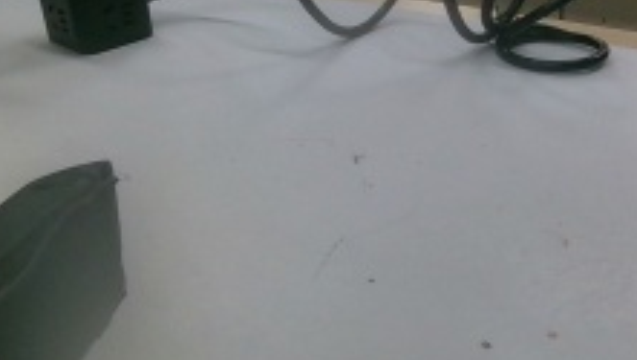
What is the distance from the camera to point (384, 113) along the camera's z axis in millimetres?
338

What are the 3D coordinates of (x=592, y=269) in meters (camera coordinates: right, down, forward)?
(0.099, 0.032, 0.224)

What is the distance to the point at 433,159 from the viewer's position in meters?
0.29

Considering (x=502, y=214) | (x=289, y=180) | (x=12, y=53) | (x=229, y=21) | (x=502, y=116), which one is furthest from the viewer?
(x=229, y=21)

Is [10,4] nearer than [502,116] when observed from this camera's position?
No

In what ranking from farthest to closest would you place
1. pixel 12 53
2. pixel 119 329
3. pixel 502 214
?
pixel 12 53 > pixel 502 214 > pixel 119 329

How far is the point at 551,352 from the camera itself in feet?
0.64

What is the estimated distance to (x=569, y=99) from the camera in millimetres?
344

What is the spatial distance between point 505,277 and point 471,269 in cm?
1.2

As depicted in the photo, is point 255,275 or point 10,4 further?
point 10,4

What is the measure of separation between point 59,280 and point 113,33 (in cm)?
39.9

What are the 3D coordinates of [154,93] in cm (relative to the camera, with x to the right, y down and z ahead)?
(-9.7, -5.2, 37.3)

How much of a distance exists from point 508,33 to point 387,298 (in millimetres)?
257

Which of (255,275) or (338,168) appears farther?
(338,168)

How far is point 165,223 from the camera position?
0.26m

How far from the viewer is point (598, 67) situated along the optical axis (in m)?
0.38

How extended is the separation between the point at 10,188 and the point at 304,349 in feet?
0.55

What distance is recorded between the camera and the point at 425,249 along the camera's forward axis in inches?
9.44

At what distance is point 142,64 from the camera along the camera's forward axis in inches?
16.38

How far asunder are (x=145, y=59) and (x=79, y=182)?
35.8 centimetres

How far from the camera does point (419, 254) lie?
0.776ft

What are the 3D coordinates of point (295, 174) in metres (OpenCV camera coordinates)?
(-0.010, -0.003, 0.290)

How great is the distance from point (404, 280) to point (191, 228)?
9.0 cm
